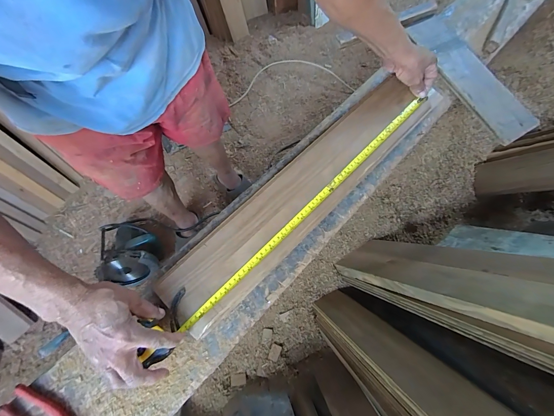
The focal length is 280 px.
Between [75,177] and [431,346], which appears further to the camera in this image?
[75,177]

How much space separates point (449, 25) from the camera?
0.701 metres

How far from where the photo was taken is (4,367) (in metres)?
0.869

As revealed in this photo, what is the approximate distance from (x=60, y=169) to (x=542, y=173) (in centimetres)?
166.3

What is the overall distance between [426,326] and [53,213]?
132.8cm

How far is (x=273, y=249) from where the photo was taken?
0.477 meters

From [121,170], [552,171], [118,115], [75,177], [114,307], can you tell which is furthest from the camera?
[75,177]

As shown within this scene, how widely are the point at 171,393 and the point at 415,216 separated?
0.905m

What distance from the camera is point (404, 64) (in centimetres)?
52.4

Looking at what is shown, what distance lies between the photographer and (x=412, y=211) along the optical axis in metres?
1.011

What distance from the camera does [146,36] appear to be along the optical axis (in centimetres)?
44.3

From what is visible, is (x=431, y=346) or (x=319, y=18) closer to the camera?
(x=431, y=346)

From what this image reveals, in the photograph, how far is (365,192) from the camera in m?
0.562

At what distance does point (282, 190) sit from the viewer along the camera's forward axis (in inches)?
20.43

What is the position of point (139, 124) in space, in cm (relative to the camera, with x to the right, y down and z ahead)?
(-25.6, -15.7, 53.0)

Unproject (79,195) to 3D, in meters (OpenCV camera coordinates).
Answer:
(-0.803, -0.051, 1.153)

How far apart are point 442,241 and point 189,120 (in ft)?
2.791

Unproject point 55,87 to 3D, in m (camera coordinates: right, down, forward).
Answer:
(-0.315, -0.170, 0.401)

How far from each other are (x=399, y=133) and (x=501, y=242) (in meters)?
0.455

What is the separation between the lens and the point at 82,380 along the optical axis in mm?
429

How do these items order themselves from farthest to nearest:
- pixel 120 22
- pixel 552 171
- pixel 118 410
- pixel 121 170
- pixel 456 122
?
pixel 456 122
pixel 552 171
pixel 121 170
pixel 118 410
pixel 120 22

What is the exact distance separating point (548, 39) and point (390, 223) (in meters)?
0.879

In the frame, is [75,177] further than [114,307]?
Yes
